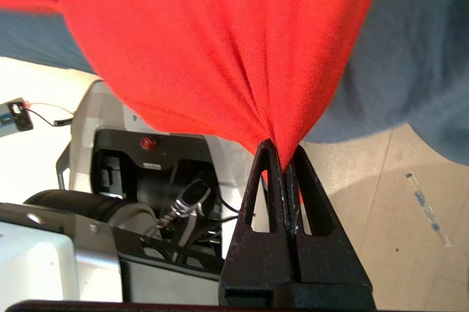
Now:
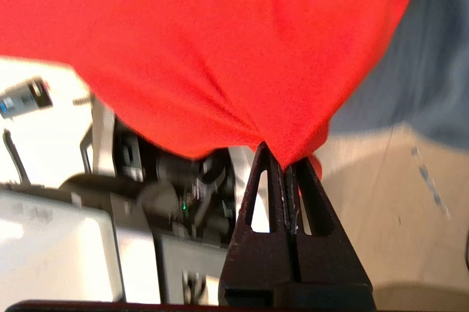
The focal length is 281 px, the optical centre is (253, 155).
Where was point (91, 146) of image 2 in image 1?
[67, 168]
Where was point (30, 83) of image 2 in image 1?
[10, 104]
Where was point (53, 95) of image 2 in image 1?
[34, 117]
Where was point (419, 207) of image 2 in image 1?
[417, 234]
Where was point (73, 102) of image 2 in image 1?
[54, 123]
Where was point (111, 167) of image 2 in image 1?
[88, 189]
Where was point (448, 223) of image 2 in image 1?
[449, 252]
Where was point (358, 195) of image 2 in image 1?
[353, 222]
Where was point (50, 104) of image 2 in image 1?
[29, 125]
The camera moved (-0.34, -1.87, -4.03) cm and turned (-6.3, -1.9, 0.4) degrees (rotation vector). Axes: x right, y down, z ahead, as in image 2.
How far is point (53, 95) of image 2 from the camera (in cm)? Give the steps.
In image 1: (34, 117)
Lens distortion: small
Without the rotation = (34, 117) rotated by (6.3, 1.9, -0.4) degrees = (44, 88)
Disparity in x = 44 - 53 = -9 px, too small to triangulate
Depth: about 101.3 cm
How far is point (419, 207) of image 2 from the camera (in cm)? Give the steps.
In image 1: (417, 234)
Lens distortion: small
Without the rotation = (417, 234) rotated by (6.3, 1.9, -0.4) degrees = (426, 202)
Disparity in x = 426 - 419 = 7 px, too small to triangulate
Depth: about 82.1 cm
